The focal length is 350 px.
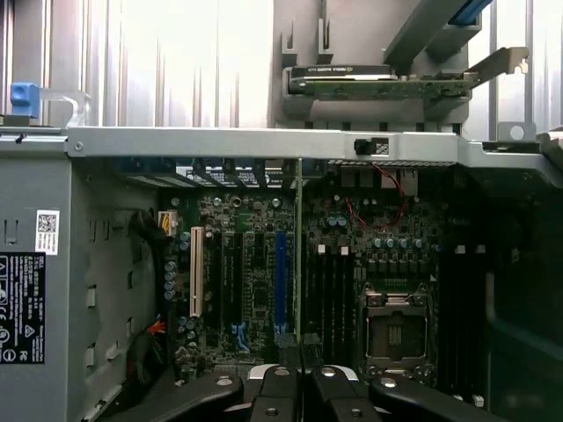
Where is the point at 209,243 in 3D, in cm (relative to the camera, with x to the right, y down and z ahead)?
(-7.0, 2.9, 34.4)

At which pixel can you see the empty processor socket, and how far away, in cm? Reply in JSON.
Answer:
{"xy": [395, 329], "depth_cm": 34.4}

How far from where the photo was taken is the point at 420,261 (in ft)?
1.14

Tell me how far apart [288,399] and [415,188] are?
276mm

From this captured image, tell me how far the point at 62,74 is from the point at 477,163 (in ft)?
1.31

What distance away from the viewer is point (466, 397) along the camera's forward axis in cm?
33.6

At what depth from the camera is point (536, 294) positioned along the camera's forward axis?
28.6 centimetres

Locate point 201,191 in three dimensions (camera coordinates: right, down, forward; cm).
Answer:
(-7.9, -2.4, 34.6)

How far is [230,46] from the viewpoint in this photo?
14.39 inches

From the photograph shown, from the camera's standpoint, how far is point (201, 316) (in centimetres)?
34.4

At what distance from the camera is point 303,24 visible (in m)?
0.36

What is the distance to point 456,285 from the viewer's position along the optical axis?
347 millimetres

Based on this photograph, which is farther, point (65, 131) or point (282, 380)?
point (65, 131)

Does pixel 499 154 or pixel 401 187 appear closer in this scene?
pixel 499 154

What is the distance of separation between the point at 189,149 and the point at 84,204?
7.9 cm

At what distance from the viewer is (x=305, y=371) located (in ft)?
0.35

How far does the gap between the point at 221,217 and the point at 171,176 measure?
0.10 metres

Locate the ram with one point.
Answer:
[300,247]

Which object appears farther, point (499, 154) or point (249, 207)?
point (249, 207)
